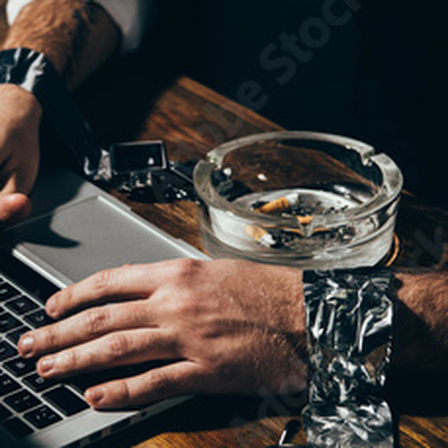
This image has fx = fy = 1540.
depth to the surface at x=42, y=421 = 828 mm
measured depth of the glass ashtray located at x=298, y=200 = 994 mm
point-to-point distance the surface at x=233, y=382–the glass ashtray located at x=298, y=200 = 183 mm
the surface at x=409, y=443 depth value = 837 mm
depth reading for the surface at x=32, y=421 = 828 mm
